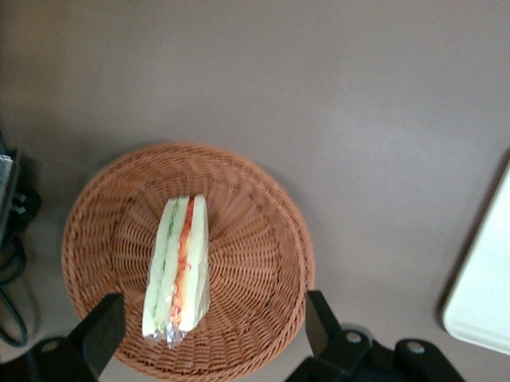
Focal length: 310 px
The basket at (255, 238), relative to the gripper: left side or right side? right
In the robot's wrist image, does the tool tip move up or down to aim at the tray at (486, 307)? down
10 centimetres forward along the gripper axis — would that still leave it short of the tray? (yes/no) Yes
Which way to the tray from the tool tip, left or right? right
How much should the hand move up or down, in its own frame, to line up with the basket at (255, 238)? Down: 3.6 centimetres
